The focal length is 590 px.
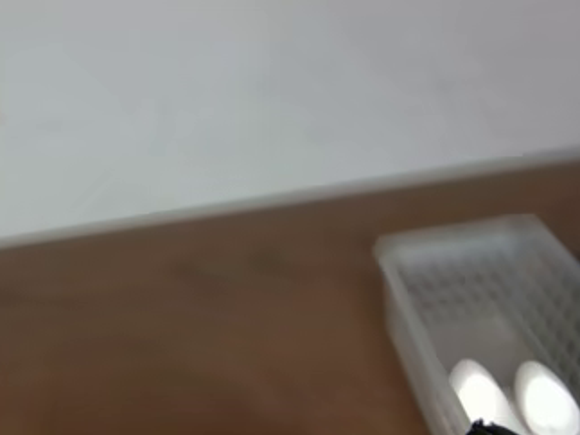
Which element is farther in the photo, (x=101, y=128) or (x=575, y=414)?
(x=101, y=128)

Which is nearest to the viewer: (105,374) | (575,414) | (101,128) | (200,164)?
(575,414)

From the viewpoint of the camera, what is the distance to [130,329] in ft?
1.73

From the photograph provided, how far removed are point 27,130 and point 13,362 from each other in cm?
24.7

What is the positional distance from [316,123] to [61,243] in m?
0.32

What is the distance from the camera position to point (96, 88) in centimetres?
58.3

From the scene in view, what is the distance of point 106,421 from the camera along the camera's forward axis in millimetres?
445

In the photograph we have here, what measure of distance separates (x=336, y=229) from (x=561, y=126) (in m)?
0.29

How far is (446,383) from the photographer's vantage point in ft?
1.20

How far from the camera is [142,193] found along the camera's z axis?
2.177 feet

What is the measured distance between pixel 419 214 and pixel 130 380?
34.9cm

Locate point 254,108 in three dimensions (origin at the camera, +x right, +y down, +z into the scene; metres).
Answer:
(-0.041, -0.115, 0.631)

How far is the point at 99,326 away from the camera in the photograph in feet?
1.75

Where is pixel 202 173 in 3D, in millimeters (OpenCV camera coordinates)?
(-102, -50, 663)

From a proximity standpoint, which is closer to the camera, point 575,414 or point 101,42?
point 575,414

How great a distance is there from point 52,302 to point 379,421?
0.34m

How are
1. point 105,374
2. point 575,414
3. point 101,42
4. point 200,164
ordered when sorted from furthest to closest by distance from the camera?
point 200,164 → point 101,42 → point 105,374 → point 575,414

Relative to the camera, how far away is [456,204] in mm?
663

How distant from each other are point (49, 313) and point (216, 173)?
243mm

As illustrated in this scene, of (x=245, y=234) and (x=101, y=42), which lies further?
(x=245, y=234)

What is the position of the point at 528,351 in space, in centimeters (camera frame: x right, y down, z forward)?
(18.3, 10.5, 49.0)

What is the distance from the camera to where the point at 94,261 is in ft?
2.02

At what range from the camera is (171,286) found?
0.57 meters
